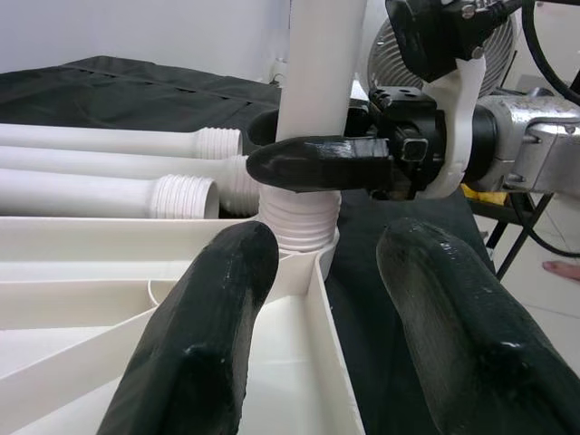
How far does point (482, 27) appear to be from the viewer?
159mm

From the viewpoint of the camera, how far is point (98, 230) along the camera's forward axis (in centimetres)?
22.8

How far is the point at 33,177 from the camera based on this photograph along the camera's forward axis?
268 mm

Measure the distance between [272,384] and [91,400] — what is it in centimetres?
8.4

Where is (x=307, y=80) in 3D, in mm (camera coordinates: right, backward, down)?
(6, -179, -67)

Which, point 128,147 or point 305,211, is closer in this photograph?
point 305,211

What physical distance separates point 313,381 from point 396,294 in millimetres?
109

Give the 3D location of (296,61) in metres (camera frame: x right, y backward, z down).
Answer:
(0.001, -0.180, -0.077)

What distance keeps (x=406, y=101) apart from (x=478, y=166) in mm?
60

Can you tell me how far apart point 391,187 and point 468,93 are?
59mm

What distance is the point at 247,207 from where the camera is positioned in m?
0.286

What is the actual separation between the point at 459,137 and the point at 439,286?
0.146m

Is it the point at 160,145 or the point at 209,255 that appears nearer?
the point at 209,255

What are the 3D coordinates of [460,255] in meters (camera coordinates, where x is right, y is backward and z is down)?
(0.033, -0.073, 0.007)

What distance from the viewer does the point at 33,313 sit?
0.194 m

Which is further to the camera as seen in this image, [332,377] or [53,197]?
[53,197]

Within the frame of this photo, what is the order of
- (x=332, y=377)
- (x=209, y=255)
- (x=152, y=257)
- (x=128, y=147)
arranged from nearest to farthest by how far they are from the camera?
(x=209, y=255) → (x=332, y=377) → (x=152, y=257) → (x=128, y=147)

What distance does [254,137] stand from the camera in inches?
9.87

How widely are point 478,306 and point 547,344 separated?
1.2 cm

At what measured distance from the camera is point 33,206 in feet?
0.846

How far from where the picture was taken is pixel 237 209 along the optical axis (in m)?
0.289

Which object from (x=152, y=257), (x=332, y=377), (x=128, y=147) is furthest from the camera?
(x=128, y=147)

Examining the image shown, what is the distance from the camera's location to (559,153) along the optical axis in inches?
8.05
